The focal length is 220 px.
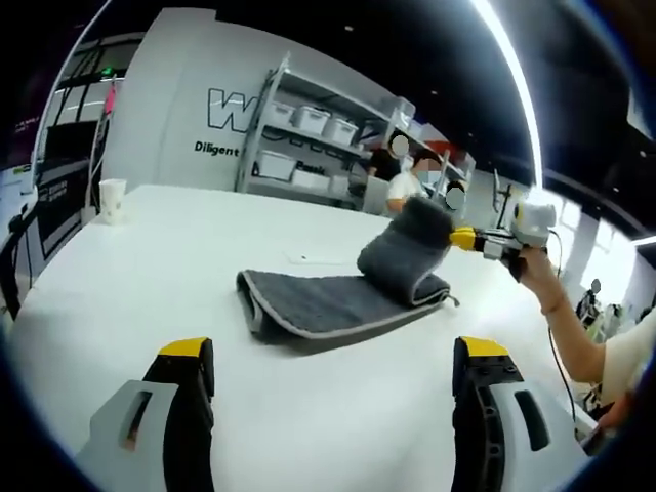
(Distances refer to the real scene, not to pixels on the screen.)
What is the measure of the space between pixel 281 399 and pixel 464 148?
5469 mm

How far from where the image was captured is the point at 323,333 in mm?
204

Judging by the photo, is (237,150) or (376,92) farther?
(376,92)

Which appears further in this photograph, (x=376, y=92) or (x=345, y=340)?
(x=376, y=92)

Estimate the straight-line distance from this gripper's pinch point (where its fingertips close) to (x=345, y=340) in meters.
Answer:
0.130

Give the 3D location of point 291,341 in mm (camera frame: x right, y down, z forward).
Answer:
(-43, 102, 213)

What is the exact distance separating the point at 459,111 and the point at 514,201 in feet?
9.926

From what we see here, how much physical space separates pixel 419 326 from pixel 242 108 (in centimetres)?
261.1

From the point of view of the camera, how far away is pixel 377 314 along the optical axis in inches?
10.67

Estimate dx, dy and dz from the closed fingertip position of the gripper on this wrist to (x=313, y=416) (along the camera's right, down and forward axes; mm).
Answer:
(-13, 87, 10)

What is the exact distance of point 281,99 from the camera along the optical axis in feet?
6.840

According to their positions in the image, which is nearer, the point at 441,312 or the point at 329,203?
the point at 441,312

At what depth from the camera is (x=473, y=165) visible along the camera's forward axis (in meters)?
4.279

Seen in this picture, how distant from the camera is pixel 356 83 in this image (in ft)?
8.088

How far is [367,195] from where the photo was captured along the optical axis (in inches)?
73.77

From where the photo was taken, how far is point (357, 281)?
1.172 feet

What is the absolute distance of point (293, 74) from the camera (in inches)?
61.14

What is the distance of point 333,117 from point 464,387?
3.084 metres

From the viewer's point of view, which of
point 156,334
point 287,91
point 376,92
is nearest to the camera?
point 156,334

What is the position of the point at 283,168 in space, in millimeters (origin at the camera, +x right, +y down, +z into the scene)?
(-524, -826, 2190)

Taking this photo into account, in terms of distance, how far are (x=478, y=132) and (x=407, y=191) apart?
3.157 m

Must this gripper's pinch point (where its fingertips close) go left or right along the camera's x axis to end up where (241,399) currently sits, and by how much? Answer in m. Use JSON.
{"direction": "left", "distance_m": 0.070}

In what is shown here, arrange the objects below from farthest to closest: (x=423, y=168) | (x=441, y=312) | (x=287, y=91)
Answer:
(x=287, y=91) > (x=423, y=168) > (x=441, y=312)

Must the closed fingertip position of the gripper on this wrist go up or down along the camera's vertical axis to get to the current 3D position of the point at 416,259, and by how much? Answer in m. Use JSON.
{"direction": "up", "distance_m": 0.028}

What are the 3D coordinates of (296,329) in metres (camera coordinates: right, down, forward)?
(-0.033, 0.078, 0.189)

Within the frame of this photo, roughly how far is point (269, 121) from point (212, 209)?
62.76 inches

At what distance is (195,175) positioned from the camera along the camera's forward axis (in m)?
1.984
